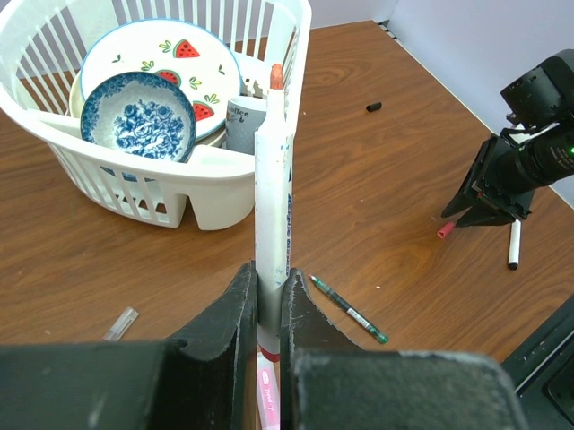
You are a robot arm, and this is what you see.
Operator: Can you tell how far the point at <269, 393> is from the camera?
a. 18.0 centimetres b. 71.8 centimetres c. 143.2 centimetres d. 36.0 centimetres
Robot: d.
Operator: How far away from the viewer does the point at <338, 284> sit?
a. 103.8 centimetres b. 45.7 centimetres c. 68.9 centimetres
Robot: b.
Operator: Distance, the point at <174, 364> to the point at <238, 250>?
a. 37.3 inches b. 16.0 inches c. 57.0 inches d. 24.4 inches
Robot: b.
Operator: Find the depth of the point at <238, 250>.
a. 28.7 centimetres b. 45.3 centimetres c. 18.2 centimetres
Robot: b.
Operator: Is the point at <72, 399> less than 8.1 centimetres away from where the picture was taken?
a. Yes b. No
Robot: a.
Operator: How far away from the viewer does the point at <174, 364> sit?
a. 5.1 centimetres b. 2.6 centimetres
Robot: a.
